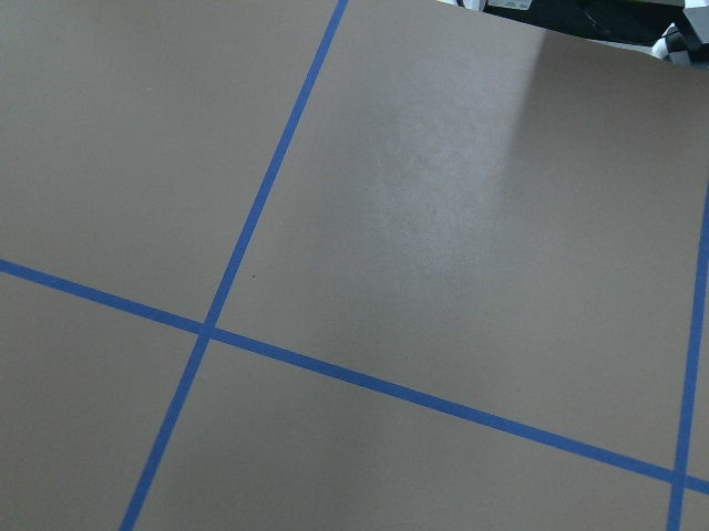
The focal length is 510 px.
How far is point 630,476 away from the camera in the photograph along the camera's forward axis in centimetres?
40.6

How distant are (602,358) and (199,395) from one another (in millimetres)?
337

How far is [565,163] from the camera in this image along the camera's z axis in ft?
1.605

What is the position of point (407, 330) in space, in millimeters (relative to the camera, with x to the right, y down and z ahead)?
(44, 57, 438)

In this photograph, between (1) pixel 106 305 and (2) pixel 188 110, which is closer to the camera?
(1) pixel 106 305

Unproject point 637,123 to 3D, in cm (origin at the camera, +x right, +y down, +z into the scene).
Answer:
(27.7, -13.9, 50.4)

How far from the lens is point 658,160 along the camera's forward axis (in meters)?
0.492

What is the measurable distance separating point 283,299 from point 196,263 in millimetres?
84

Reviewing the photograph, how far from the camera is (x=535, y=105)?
0.508 m

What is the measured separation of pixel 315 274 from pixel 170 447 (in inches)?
7.16

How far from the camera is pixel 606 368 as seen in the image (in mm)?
431

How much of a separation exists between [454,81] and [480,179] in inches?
4.36

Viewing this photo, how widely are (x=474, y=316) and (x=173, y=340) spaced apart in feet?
0.844

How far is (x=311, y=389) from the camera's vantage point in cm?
42.2

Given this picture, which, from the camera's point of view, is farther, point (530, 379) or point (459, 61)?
point (459, 61)

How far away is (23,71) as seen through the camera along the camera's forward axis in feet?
1.668

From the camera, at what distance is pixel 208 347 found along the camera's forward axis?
1.413 ft

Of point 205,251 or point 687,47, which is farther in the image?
point 687,47

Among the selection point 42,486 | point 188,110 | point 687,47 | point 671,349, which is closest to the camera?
point 42,486

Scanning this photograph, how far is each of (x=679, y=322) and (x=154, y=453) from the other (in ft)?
1.487

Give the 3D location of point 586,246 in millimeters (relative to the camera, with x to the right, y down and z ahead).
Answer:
(209, -16, 464)

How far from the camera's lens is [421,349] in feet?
1.424

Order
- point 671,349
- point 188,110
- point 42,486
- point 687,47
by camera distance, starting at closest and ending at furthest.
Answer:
point 42,486 < point 671,349 < point 188,110 < point 687,47
